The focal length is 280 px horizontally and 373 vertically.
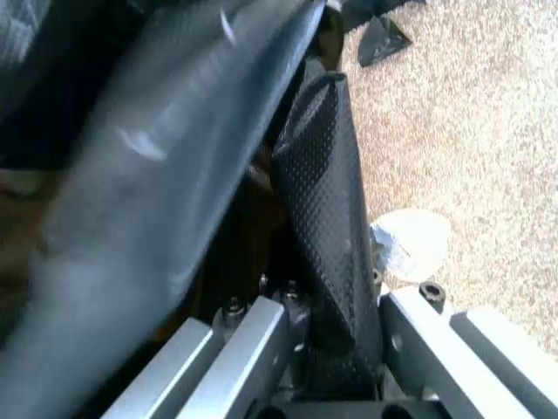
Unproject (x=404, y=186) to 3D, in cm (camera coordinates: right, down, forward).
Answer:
(16.1, -2.5, 35.4)

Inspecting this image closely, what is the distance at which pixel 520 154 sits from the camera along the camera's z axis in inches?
12.05

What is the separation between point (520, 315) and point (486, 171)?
0.119 metres

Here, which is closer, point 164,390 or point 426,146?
point 164,390

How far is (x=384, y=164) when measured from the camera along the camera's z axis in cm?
36.8

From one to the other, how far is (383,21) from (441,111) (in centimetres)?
12.7

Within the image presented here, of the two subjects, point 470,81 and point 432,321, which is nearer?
point 432,321

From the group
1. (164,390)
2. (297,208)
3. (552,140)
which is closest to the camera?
(164,390)

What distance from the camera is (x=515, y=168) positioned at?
30.6cm

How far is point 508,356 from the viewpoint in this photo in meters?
0.066

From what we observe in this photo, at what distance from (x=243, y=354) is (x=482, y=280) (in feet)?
1.056

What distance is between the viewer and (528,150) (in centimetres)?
30.3

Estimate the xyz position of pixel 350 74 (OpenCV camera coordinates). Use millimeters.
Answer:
(108, -149, 406)

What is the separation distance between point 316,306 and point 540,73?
0.381 metres

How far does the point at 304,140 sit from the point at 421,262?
294 millimetres

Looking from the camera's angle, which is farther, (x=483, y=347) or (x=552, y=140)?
(x=552, y=140)

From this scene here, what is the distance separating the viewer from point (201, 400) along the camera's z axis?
0.204ft

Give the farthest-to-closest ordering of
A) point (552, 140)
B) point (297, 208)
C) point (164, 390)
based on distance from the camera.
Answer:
point (552, 140), point (297, 208), point (164, 390)

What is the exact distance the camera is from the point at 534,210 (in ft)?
0.958

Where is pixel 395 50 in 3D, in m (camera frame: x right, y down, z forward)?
(0.161, -0.164, 0.379)

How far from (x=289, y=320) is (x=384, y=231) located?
0.295 m

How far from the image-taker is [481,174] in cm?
31.9

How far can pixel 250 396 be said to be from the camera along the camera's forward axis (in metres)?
0.069
